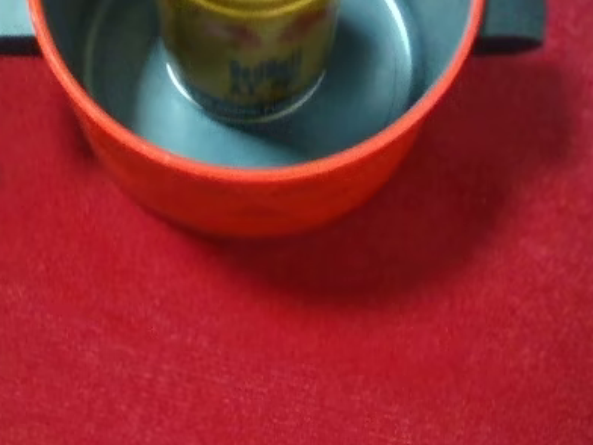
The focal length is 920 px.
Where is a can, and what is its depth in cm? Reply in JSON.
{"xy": [247, 37], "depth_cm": 29.4}
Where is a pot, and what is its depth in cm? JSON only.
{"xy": [235, 191], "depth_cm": 28.8}
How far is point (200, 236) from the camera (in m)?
0.347
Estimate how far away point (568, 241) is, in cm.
34.7
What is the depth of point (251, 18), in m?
0.284
